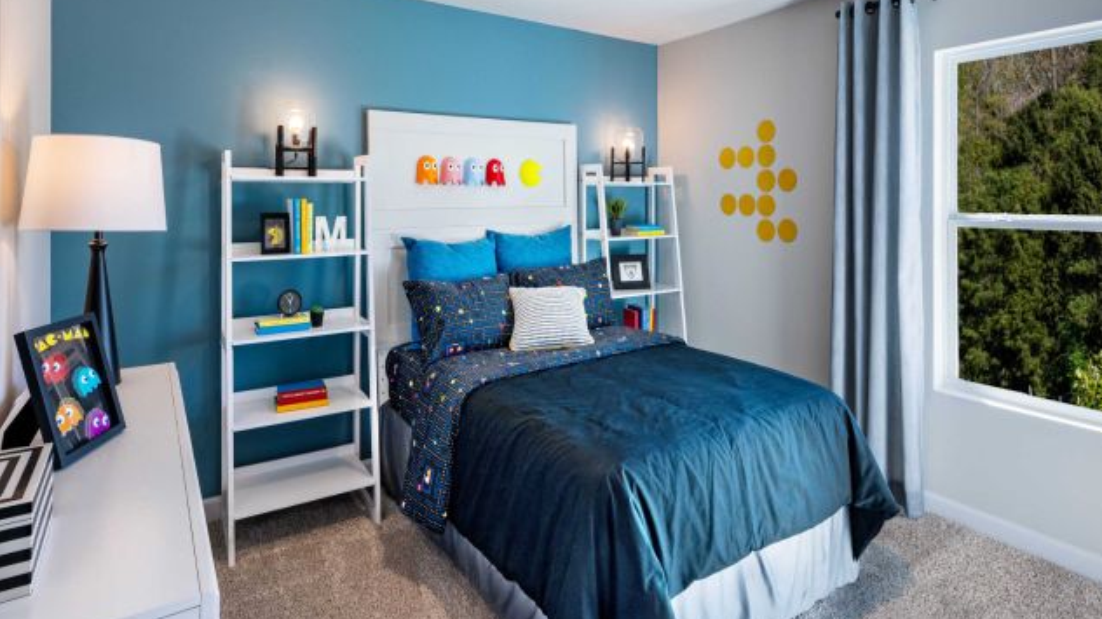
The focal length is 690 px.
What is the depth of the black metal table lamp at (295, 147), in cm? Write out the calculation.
Edges: (295, 111), (295, 172)
Actual span ~ 28.9 cm
Span in pixels = 172 - 111 = 61 px
Distance = focal length * actual span / span in pixels = 690 * 28.9 / 61 = 326.9 cm
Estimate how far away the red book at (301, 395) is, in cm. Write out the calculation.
Edges: (274, 399), (328, 392)
Actual span ~ 24.0 cm
Span in pixels = sqrt((328 - 274)**2 + (399 - 392)**2) = 54 px
Distance = focal length * actual span / span in pixels = 690 * 24.0 / 54 = 306.7 cm
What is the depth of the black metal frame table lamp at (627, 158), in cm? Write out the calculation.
Edges: (628, 128), (628, 181)
Actual span ~ 34.9 cm
Span in pixels = 181 - 128 = 53 px
Distance = focal length * actual span / span in pixels = 690 * 34.9 / 53 = 454.4 cm
